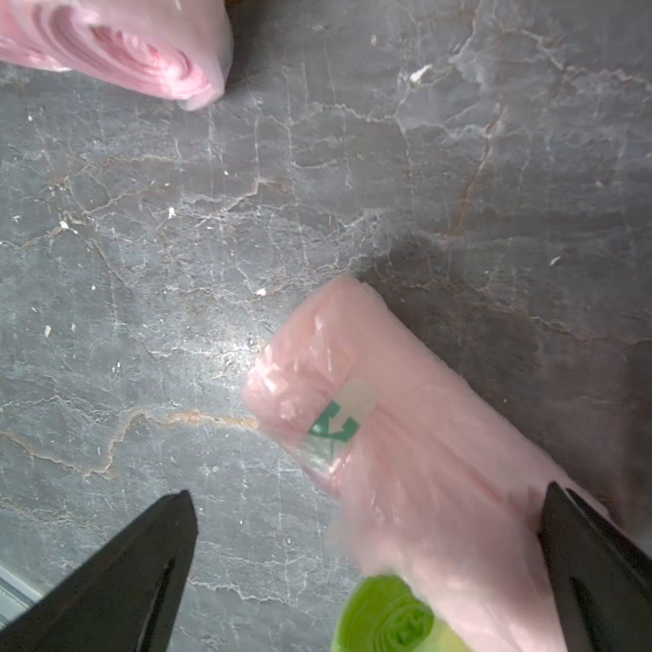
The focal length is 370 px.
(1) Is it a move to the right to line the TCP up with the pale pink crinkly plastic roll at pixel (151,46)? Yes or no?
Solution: no
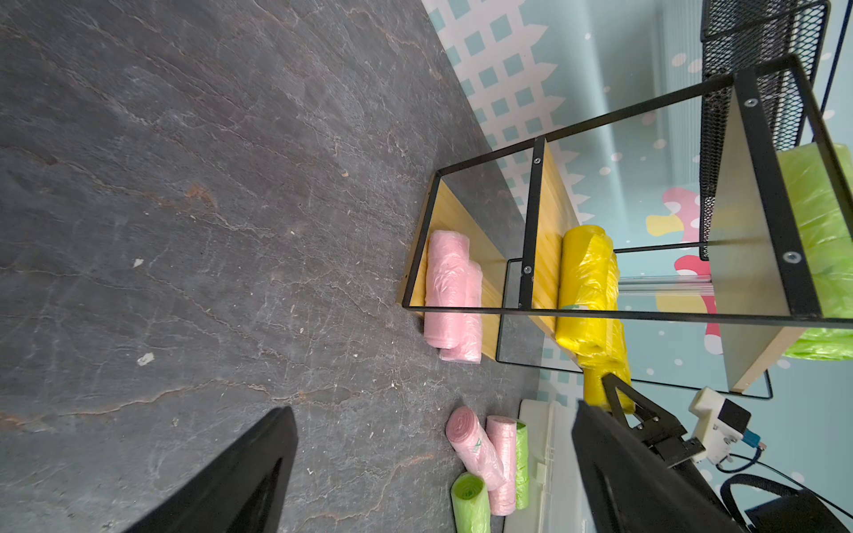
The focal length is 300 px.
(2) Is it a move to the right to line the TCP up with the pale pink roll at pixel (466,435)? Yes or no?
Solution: yes
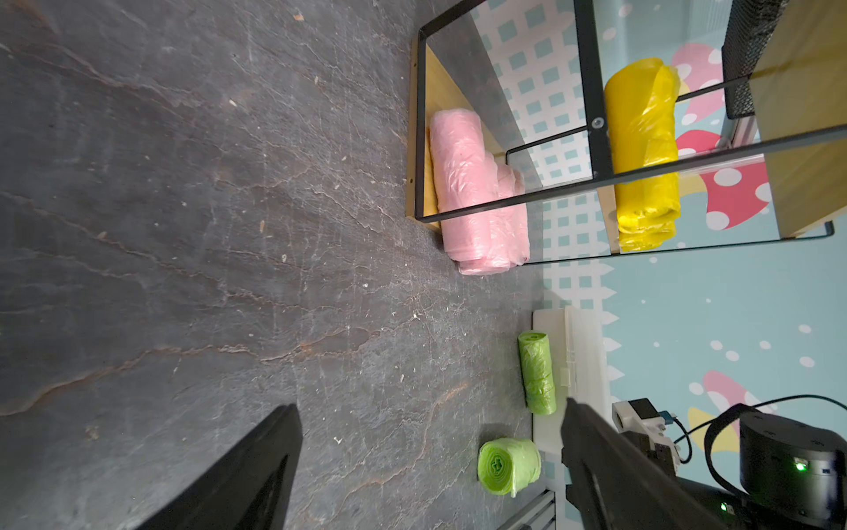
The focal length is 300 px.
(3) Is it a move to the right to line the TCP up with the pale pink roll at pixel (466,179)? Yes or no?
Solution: yes
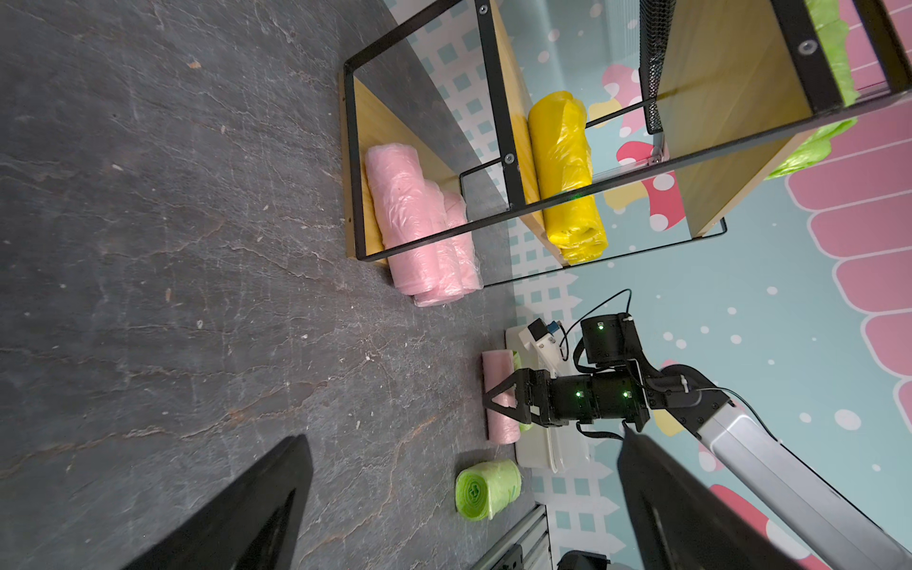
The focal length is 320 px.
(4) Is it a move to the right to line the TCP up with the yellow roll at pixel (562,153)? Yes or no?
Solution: yes
